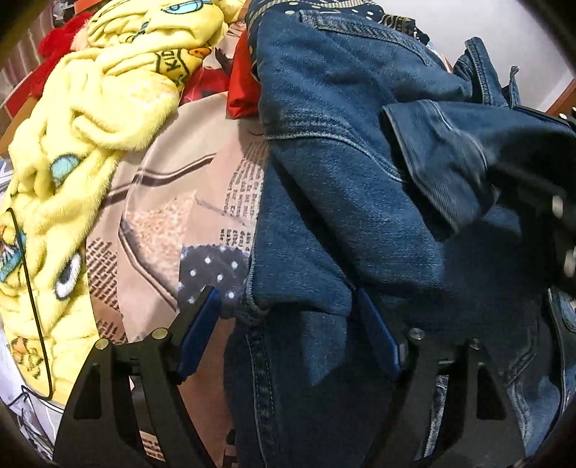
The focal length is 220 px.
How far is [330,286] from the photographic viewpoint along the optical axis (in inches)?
3.92

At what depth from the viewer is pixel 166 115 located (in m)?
0.135

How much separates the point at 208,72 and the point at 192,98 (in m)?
0.044

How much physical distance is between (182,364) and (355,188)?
99 millimetres

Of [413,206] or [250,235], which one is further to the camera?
[250,235]

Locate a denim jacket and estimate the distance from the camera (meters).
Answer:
(342, 162), 0.095 meters

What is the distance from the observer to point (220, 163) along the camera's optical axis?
0.144 m

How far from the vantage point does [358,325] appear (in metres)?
0.096

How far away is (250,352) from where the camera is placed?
0.338 ft

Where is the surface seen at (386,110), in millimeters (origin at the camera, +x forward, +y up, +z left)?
(115, 77, -62)

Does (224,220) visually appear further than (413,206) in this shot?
Yes

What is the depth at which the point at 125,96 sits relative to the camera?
0.113 metres

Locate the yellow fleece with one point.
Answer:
(90,126)

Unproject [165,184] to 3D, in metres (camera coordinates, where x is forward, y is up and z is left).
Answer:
(0.137, 0.033, 0.087)

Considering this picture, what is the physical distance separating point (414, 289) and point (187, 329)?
0.099 m

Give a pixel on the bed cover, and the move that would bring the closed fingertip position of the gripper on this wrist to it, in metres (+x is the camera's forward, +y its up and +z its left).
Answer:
[180, 202], offset (-0.001, 0.054, 0.069)

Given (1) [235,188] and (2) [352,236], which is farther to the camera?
(1) [235,188]

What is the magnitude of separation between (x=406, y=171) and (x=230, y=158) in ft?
0.383

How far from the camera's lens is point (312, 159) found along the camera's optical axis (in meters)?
0.098

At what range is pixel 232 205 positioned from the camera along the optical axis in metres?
0.129
